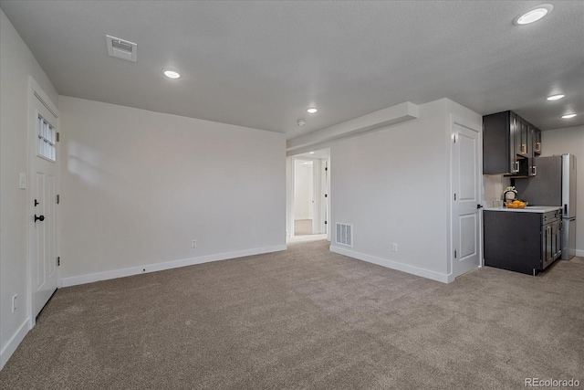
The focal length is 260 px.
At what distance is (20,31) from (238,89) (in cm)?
182

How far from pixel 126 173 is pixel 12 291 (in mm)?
2104

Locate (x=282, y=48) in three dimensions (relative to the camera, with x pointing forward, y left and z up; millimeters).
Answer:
(2236, 82, 1250)

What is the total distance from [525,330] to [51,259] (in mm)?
4820

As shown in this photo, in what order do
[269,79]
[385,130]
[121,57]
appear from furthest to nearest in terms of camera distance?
1. [385,130]
2. [269,79]
3. [121,57]

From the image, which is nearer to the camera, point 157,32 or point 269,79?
point 157,32

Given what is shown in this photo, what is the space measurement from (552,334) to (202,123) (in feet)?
16.1

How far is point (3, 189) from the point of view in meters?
1.81

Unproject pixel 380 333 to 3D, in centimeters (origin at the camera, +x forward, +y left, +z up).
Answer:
(217, -73, -115)

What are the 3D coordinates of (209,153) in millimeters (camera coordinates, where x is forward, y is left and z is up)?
(4488, 1419, 705)

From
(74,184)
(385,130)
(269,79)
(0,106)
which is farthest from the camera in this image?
(385,130)

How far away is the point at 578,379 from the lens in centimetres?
165

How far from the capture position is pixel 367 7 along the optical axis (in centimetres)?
175

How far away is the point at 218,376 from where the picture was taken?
167 centimetres

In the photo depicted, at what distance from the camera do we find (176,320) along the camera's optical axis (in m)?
2.42

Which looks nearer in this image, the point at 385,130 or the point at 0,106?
the point at 0,106

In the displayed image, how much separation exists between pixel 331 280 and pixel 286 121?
2678 millimetres

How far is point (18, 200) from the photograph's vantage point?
6.78ft

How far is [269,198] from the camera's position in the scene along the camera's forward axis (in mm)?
5211

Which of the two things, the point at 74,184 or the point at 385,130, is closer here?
the point at 74,184

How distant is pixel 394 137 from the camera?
4066 mm

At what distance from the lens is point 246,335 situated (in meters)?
2.16

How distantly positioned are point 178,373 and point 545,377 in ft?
7.73
